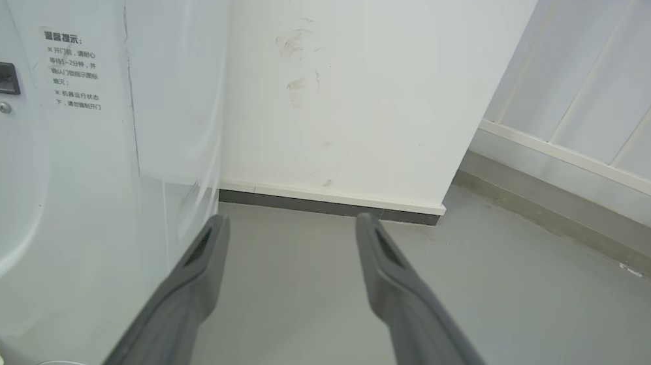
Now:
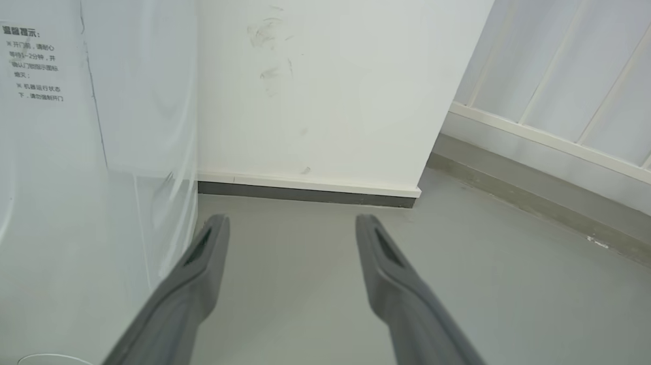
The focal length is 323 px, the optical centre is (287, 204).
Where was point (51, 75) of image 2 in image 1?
[90, 83]
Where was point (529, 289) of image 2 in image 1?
[559, 317]
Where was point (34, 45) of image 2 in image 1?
[76, 52]
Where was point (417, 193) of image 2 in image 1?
[441, 210]
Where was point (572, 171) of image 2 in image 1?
[604, 194]
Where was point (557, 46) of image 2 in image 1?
[592, 65]
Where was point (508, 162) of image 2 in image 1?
[536, 182]
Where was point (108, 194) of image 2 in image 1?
[138, 204]
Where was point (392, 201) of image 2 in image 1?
[415, 218]
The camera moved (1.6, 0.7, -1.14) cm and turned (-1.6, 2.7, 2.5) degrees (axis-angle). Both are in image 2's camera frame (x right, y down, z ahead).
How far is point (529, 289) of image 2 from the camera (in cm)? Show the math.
Same point in image 1: (559, 317)
Lens distortion: too large to triangulate
Depth ≈ 84.9 cm
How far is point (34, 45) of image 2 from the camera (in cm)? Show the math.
Same point in image 1: (76, 52)
Lens distortion: too large to triangulate
Depth ≈ 20.5 cm
